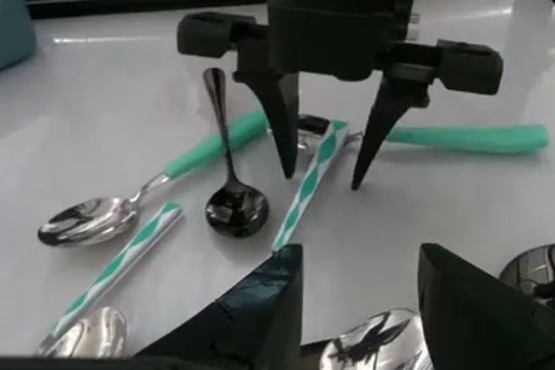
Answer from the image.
[request] To line the striped handle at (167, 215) up vertically with the plain silver spoon at (376, 363) in the picture, must the striped handle slide to the left?
[reply] no
[request] From the camera's view, which side of the striped handle, right or left, is nearer to the gripper?
[reply] right
[request] To slide the mint-green-handled spoon at (98, 219) toward the plain silver spoon at (376, 363), which way should I push it, left or right, from the camera's view?
[reply] right
[request] If the robot must leave behind whichever item appears nearer the top of the photo, which of the plain silver spoon at (376, 363) or the striped handle does it take?
[reply] the plain silver spoon
[request] If this photo were mirrored horizontally, on which side of the gripper would the mint-green-handled spoon at (98, 219) appear, left or right?
[reply] right
